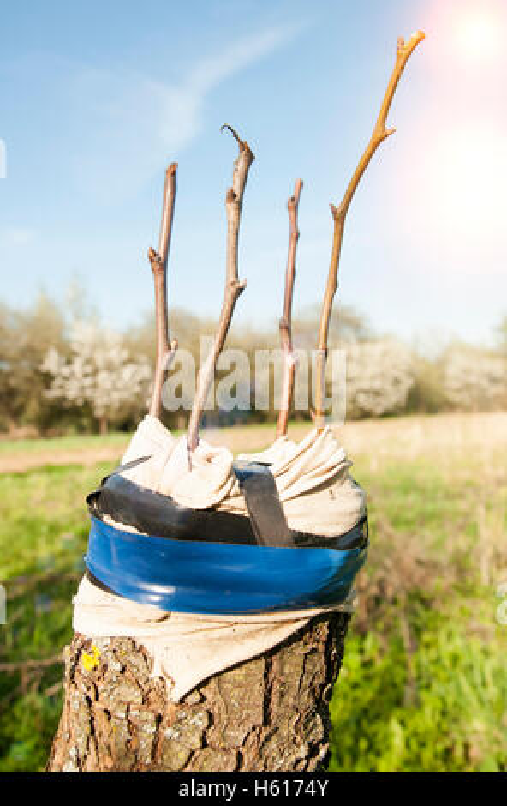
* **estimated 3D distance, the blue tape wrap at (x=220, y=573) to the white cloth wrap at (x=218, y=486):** 45 millimetres
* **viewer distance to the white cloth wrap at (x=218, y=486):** 427 millimetres
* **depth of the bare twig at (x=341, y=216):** 470 millimetres
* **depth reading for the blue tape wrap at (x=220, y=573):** 430 millimetres
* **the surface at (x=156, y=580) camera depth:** 435 millimetres
